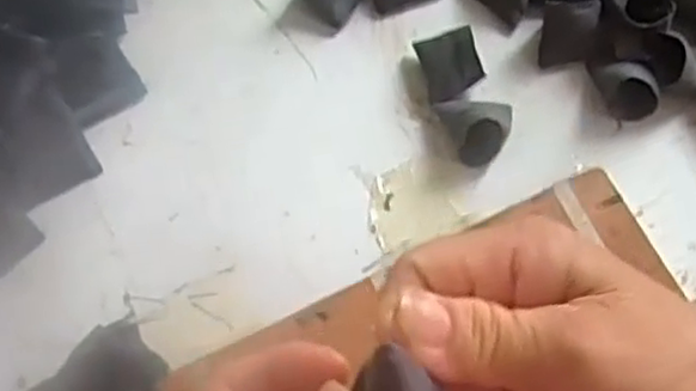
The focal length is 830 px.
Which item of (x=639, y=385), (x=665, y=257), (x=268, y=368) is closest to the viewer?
(x=639, y=385)

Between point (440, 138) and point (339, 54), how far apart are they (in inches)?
3.25

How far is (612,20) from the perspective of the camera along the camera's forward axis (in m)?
0.462

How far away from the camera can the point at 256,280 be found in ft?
1.469

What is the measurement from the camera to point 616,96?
45.4cm

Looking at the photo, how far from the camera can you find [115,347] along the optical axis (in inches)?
15.84

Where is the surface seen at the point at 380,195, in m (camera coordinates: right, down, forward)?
(0.018, 0.000, 0.460)

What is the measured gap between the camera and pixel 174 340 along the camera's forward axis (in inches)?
17.19

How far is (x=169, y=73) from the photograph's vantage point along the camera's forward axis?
0.499 meters

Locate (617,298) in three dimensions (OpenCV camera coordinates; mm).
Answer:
(70, 27, 212)

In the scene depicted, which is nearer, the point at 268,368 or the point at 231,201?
the point at 268,368

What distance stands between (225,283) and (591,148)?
0.214 metres

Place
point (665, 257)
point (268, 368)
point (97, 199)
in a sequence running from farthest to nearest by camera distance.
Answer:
1. point (97, 199)
2. point (665, 257)
3. point (268, 368)

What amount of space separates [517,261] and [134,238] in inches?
11.34

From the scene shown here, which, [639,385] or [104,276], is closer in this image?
[639,385]

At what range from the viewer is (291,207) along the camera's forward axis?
461 mm

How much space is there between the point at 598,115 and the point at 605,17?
0.055 m

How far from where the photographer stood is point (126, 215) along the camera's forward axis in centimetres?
46.6

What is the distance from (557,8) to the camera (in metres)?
0.469

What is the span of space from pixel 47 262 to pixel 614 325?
1.115 ft

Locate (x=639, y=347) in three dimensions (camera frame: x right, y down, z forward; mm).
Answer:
(74, 38, 204)

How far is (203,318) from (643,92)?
266 millimetres

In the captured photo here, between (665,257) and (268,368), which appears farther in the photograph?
(665,257)
